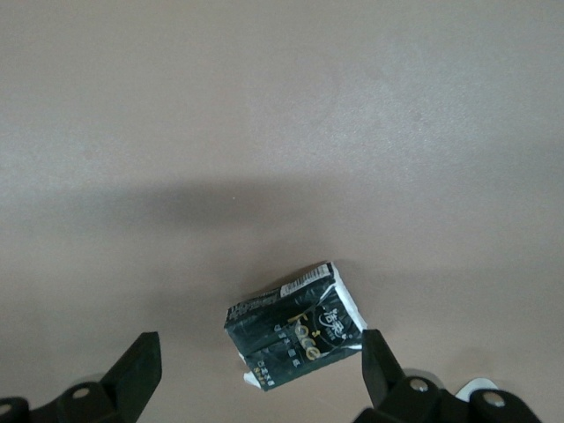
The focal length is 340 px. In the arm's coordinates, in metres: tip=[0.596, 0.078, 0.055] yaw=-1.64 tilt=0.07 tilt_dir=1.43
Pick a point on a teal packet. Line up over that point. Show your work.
Teal packet: pixel (304, 325)
Spot straight below the gripper: (269, 308)
Offset right in the image ≈ 0.021 m
Offset up in the image ≈ -0.010 m
Image right, in the arm's axes = (cos(yaw), sin(yaw)) = (cos(-1.64), sin(-1.64)) = (-0.069, -0.998)
Image up, in the arm's axes = (-sin(yaw), cos(yaw)) = (0.998, -0.069)
Move = offset right × image right + offset up × image up = 0.021 × (-0.069, -0.998) + (-0.010) × (0.998, -0.069) = (-0.011, -0.020) m
Target = tip + move = (0.596, 0.078) + (-0.011, -0.020) = (0.585, 0.058) m
Distance to move = √((-0.011)² + (-0.020)²) = 0.023 m
Lined up already (within 0.02 m)? 0.023 ≥ 0.02, so no
